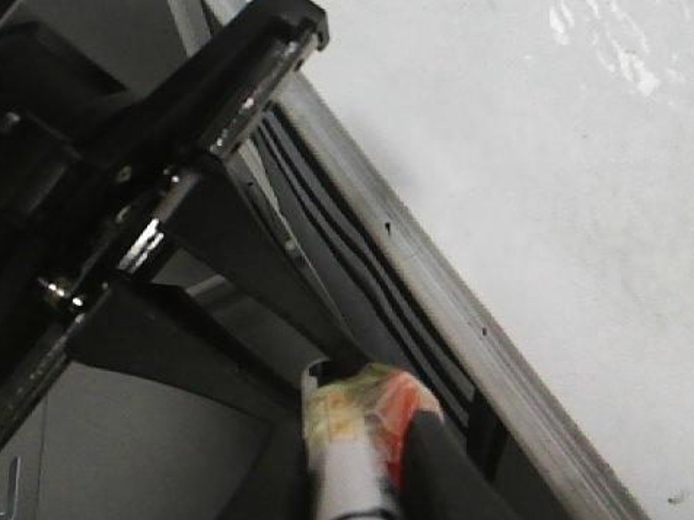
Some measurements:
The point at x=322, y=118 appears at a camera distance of 0.322 m.
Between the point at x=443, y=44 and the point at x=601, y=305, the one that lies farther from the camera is the point at x=443, y=44.
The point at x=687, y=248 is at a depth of 0.205 m.
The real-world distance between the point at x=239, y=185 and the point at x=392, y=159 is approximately 0.129 m.
